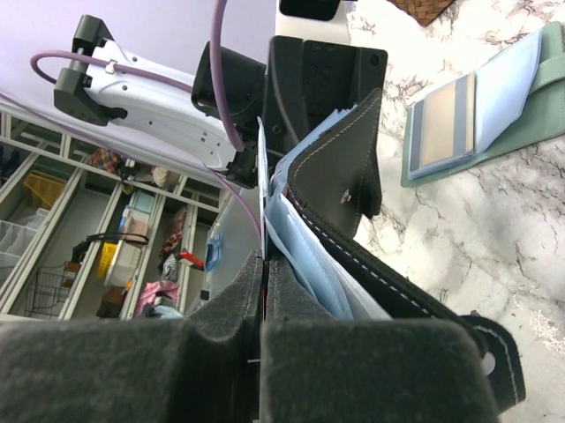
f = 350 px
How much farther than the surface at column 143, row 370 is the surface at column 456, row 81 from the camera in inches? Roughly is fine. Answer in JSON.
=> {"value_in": 12}
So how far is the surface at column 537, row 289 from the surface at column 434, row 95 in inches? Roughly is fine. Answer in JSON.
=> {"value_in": 9}
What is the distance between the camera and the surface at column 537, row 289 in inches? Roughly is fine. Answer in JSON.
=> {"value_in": 9}
